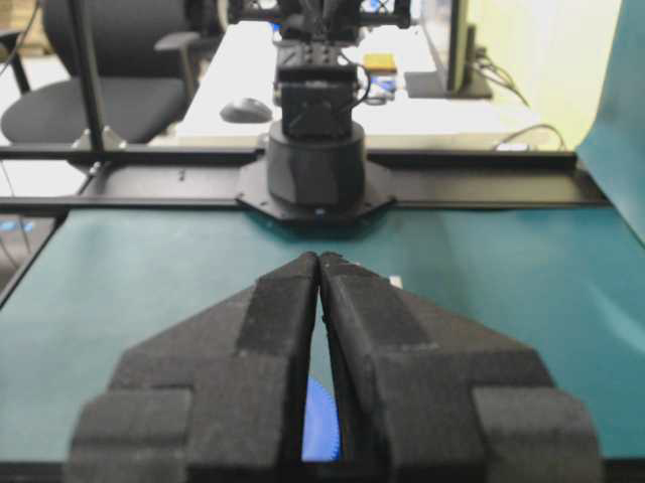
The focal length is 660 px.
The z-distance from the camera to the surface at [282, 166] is 30 inches.
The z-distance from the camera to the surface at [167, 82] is 88 inches.
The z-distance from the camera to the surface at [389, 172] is 35 inches.
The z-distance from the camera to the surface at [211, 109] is 47 inches.
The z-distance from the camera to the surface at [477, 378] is 3 inches.
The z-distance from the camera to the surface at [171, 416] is 3 inches.
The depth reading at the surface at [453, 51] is 46 inches.
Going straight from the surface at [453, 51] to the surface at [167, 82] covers 52 inches.
